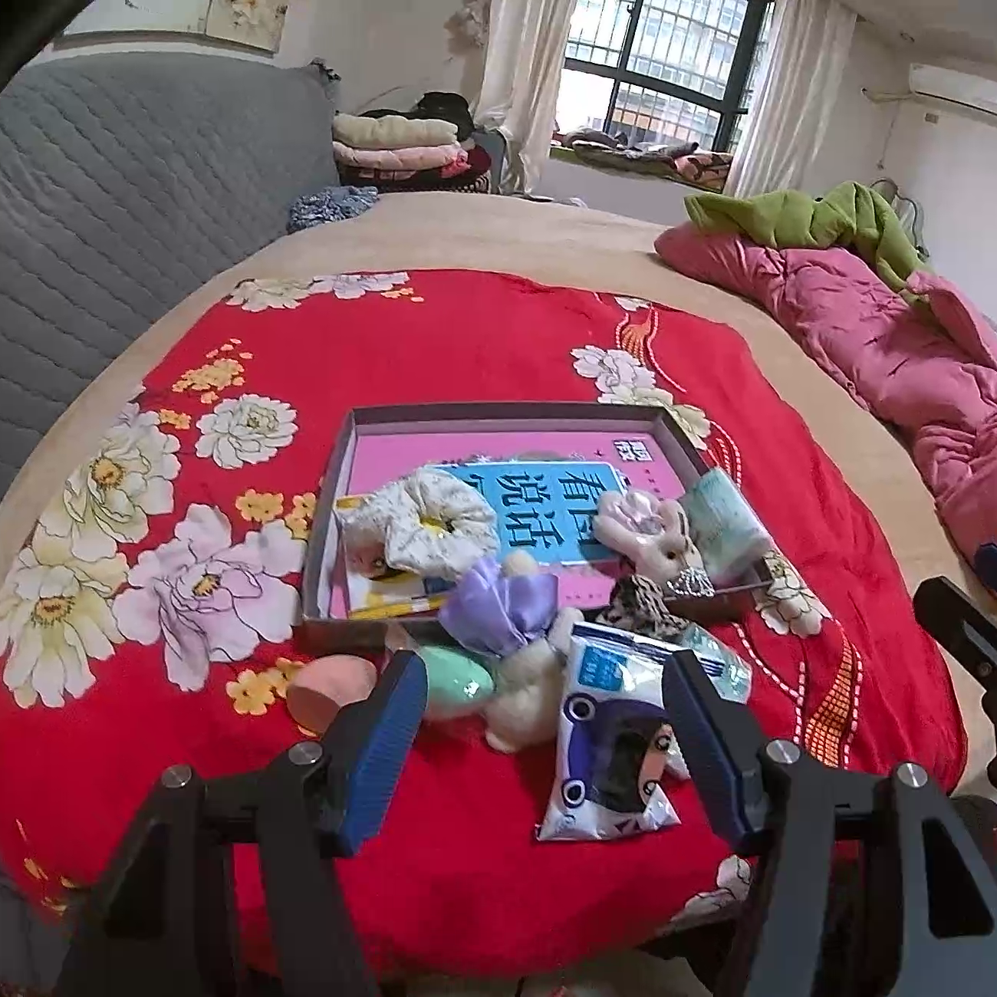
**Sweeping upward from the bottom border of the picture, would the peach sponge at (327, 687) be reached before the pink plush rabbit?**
Yes

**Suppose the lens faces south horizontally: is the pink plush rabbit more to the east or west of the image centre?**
West

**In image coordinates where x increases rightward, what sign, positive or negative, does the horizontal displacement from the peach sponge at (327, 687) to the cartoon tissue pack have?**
Positive

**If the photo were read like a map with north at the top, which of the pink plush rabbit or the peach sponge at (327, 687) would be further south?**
The peach sponge

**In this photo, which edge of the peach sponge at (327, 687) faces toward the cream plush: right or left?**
Right

